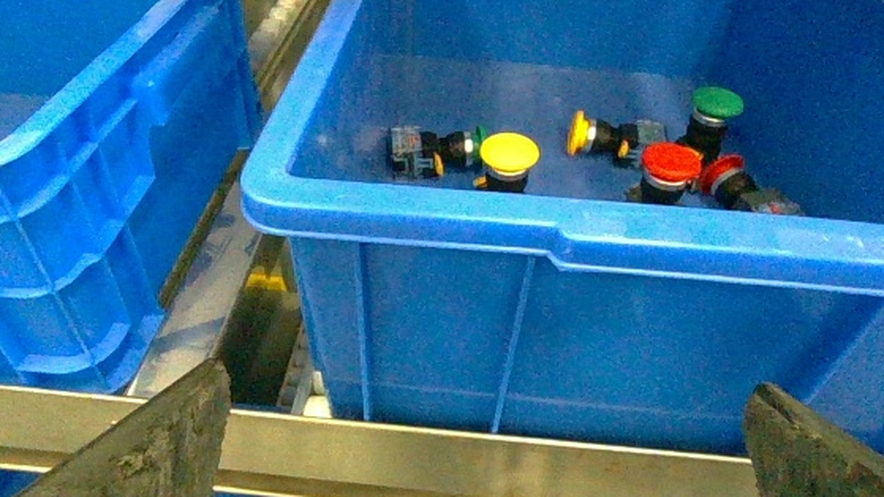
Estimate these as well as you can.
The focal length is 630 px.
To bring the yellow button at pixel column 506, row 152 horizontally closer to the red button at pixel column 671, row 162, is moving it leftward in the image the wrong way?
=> yes
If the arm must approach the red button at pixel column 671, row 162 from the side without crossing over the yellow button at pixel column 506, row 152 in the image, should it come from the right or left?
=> right
